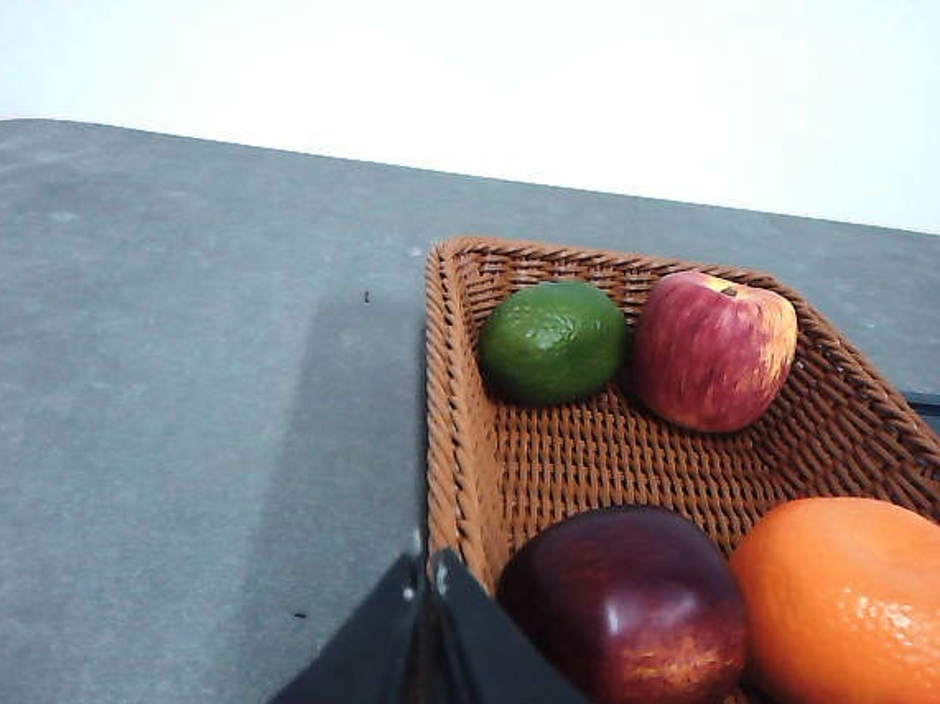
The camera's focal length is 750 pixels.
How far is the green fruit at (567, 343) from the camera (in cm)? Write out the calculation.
Physical size ≈ 7.0 cm
Edges: (479, 343), (624, 343)
Size in pixels = 624 − 479 = 145 px
Depth = focal length × physical size / size in pixels = 750 × 7.0 / 145 = 36.2 cm
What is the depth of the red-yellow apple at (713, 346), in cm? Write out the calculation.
Physical size ≈ 7.0 cm
Edges: (692, 427), (731, 281)
Size in pixels = √((731 − 692)² + (427 − 281)²) = 151 px
Depth = focal length × physical size / size in pixels = 750 × 7.0 / 151 = 34.8 cm
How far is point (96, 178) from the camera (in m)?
0.583
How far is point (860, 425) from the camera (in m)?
0.315
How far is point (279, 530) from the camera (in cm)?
29.2
